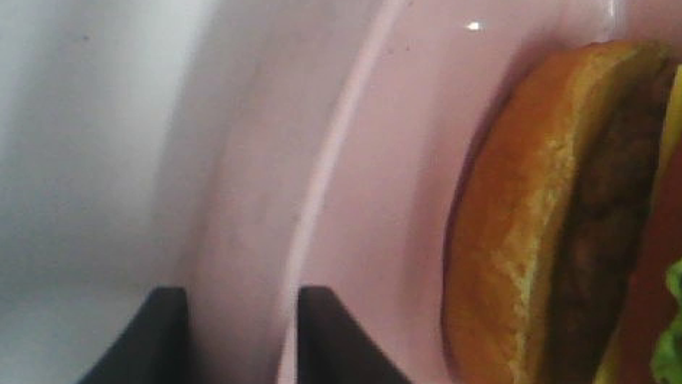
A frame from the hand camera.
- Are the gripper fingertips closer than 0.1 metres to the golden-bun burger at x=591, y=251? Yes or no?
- Yes
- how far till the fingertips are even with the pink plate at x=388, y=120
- ~0.036 metres
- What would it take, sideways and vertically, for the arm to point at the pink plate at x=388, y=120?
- Right 0.030 metres, then up 0.026 metres
